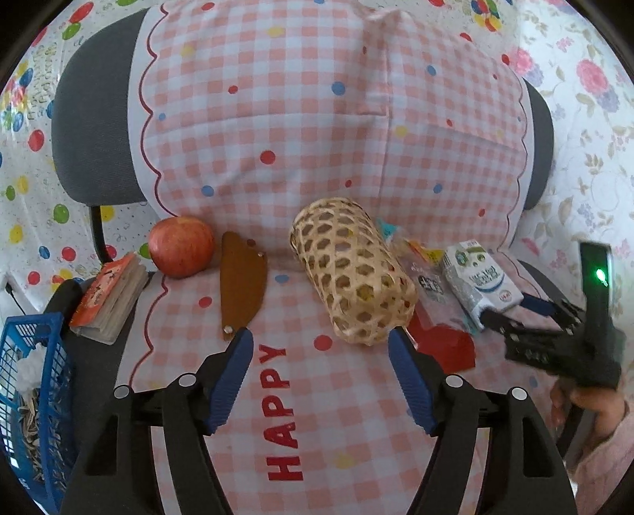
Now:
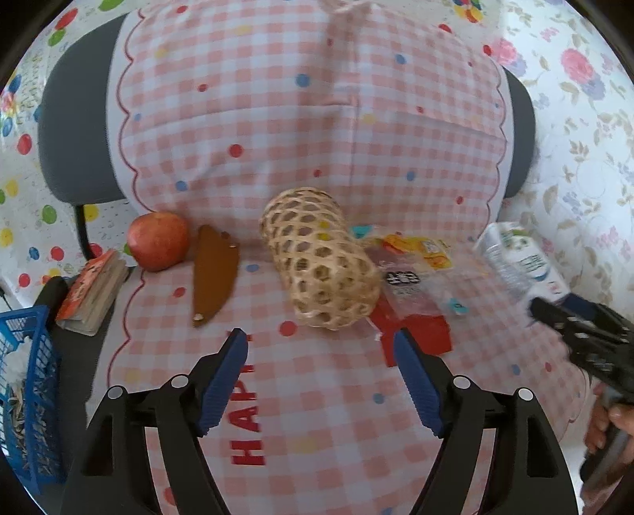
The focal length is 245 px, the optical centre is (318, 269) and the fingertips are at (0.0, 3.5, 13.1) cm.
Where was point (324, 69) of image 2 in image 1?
[358, 78]
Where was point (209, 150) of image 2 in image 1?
[238, 155]
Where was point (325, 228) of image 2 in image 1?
[363, 243]
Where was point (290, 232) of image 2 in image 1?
[326, 246]
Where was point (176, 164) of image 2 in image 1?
[203, 168]
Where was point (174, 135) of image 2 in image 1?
[201, 137]
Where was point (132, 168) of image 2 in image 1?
[155, 170]
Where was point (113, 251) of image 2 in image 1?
[132, 255]
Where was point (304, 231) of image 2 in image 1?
[341, 246]
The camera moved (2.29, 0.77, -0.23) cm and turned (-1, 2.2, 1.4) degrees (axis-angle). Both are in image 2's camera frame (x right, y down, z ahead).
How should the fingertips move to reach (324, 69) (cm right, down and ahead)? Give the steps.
In image 1: (358, 78)
Lens distortion: too large to triangulate
Depth by eye: about 18.8 cm
Right of the camera: about 0.6 cm
Down from the camera: about -20.4 cm
Offset = (right, down, depth) - fingertips = (0.6, -20.4, 18.8) - (0.0, 3.5, 13.1) = (0.6, -23.9, 5.7) cm
Between the fingers? no
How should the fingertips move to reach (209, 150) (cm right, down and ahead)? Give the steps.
In image 1: (238, 155)
Lens distortion: too large to triangulate
Depth by eye: about 21.2 cm
Right of the camera: about -11.3 cm
Down from the camera: about -12.3 cm
Offset = (right, down, depth) - fingertips = (-11.3, -12.3, 21.2) - (0.0, 3.5, 13.1) = (-11.3, -15.8, 8.1) cm
Between the fingers? no
